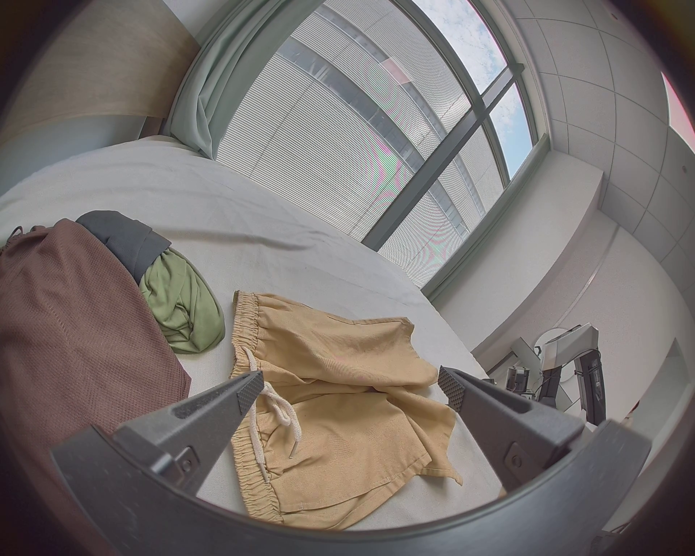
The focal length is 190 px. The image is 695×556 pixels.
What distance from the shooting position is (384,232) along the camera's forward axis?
4.787 feet

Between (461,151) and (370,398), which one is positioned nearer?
(370,398)

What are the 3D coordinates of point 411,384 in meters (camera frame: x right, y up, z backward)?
(0.121, -0.197, -0.309)

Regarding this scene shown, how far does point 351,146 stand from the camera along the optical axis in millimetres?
1037

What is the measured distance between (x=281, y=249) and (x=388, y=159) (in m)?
1.146

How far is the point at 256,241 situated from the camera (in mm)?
439

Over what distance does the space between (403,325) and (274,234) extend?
18.31 inches

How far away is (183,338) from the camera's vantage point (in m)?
0.164

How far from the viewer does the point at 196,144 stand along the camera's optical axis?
1.986ft

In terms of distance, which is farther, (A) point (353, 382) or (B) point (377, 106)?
(B) point (377, 106)

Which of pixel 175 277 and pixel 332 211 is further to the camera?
pixel 332 211

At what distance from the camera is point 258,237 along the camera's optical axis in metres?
0.460

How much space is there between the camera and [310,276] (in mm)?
490

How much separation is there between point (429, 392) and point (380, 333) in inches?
8.43

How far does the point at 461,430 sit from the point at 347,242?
102.6cm

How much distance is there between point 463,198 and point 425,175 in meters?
0.569

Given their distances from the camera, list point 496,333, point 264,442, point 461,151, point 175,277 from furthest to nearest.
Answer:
1. point 496,333
2. point 461,151
3. point 175,277
4. point 264,442

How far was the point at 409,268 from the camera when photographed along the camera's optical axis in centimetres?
183.7

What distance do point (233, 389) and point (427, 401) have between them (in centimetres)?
37.7

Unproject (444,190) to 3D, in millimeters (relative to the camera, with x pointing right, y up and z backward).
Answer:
(846, 763, -1411)

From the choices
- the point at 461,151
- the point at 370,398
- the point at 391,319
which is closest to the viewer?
the point at 370,398

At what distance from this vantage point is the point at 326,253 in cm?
71.5

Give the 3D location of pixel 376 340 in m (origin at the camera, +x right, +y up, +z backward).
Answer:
(0.062, -0.129, -0.380)
